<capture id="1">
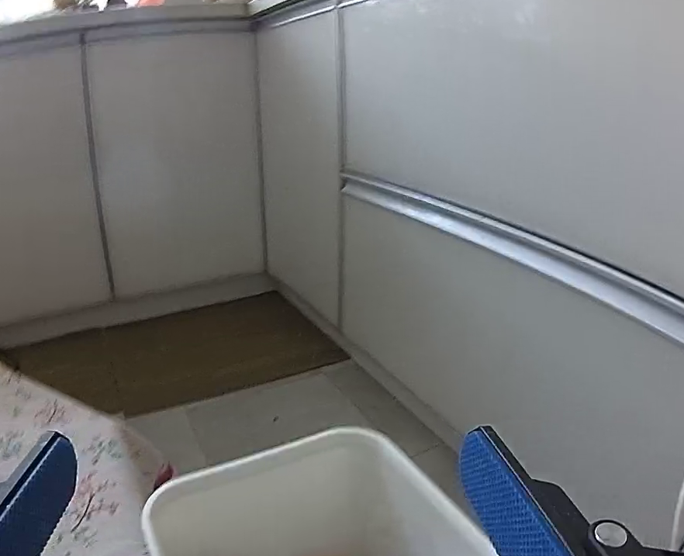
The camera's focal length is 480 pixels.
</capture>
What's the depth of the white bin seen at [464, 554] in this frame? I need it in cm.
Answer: 31.7 centimetres.
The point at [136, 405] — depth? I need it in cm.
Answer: 82.8 centimetres.
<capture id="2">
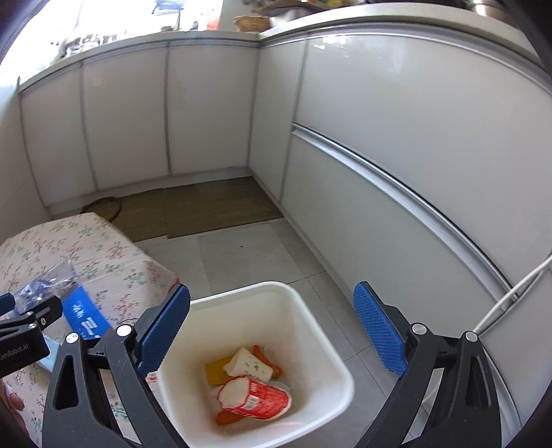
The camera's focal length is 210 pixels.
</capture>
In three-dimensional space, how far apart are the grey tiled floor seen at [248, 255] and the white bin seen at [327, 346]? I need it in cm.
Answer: 49.7 centimetres.
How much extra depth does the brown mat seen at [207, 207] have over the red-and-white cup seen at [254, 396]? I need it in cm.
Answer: 62.2 centimetres.
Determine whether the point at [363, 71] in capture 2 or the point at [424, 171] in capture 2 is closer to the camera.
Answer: The point at [424, 171] in capture 2.
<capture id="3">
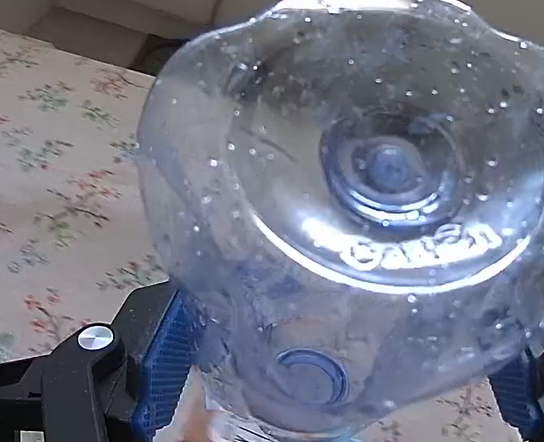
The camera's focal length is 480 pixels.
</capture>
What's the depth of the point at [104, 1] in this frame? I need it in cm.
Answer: 95.8 centimetres.
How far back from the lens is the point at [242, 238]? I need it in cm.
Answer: 8.9 centimetres.
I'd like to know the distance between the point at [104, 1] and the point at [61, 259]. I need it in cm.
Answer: 83.5 centimetres.
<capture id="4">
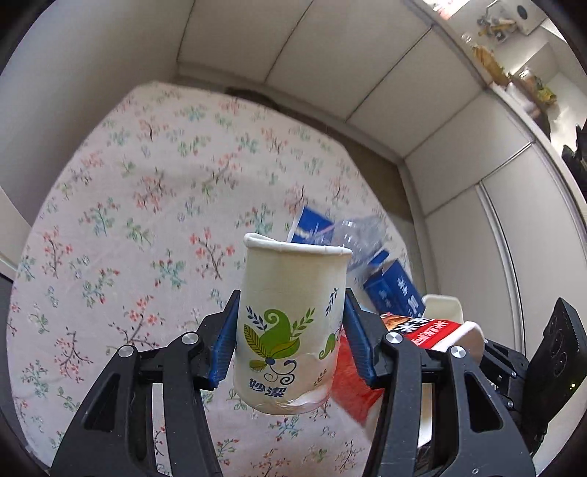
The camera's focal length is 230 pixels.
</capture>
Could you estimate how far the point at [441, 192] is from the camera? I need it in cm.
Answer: 80.5 centimetres.
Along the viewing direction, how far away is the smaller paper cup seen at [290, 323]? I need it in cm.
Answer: 8.6 centimetres.
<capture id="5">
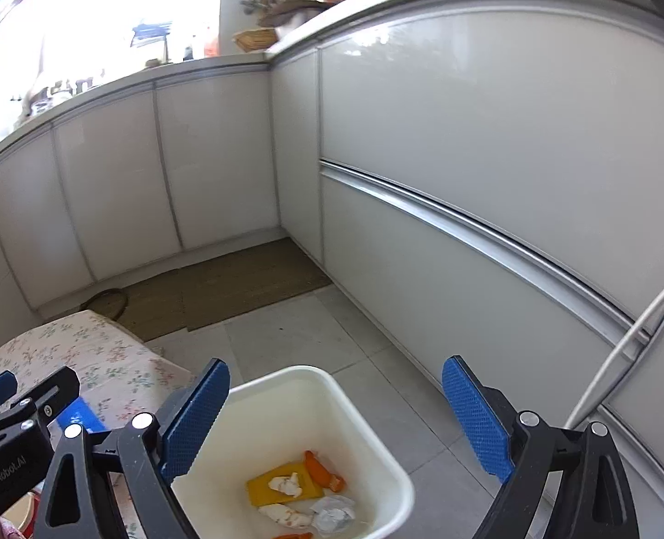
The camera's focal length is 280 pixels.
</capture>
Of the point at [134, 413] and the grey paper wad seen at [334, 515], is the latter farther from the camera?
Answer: Yes.
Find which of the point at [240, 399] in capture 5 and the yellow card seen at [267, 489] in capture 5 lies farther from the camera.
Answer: The yellow card seen at [267, 489] in capture 5.
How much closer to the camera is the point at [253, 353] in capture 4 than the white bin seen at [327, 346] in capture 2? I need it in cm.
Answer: 15.3 centimetres.
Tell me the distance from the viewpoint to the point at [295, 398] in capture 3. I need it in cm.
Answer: 9.3 centimetres.
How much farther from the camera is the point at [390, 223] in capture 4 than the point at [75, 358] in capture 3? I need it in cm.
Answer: 35.9 centimetres.
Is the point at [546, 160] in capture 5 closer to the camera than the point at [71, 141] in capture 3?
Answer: Yes.
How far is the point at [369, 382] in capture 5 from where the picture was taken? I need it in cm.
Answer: 59.2 centimetres.
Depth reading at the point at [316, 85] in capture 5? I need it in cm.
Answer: 57.0 centimetres.
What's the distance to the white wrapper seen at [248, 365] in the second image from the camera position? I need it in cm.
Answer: 36.0 centimetres.
